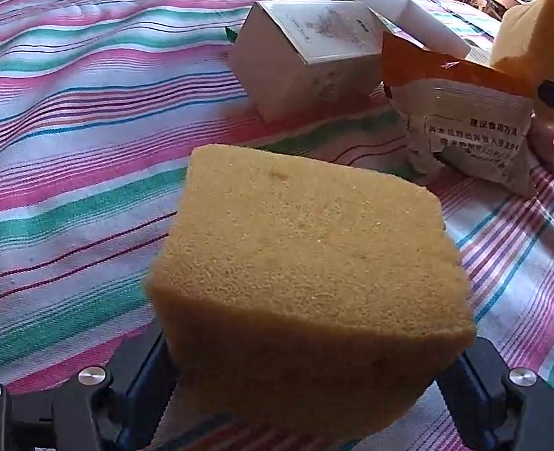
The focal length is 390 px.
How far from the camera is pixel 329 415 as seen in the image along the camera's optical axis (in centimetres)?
9.6

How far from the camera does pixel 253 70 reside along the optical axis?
0.660 ft

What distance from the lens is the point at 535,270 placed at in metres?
0.176

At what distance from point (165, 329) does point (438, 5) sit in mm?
659

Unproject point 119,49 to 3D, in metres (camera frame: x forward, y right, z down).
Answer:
(0.223, -0.108, -0.115)

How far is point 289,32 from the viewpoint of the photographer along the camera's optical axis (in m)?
0.177

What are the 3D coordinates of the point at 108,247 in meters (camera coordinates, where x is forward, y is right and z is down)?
(0.137, -0.064, 0.009)

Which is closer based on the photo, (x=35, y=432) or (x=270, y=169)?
(x=35, y=432)

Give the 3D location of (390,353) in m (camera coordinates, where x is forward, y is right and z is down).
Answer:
(0.073, 0.023, 0.026)

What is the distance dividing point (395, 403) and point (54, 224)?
136mm

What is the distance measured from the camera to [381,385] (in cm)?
8.3

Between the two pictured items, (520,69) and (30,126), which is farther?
(520,69)

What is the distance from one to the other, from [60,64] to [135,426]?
0.744 ft

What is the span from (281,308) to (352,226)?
0.031 m

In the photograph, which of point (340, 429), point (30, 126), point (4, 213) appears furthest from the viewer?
point (30, 126)

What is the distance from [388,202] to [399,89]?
12.7 cm

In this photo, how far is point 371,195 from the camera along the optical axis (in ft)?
0.340

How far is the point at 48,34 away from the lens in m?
0.224

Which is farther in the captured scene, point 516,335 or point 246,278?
point 516,335

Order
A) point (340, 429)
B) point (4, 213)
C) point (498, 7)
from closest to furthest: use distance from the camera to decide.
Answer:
point (340, 429)
point (4, 213)
point (498, 7)

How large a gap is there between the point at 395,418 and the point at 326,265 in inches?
2.14

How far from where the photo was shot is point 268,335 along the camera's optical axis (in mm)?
74

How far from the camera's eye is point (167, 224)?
150 millimetres
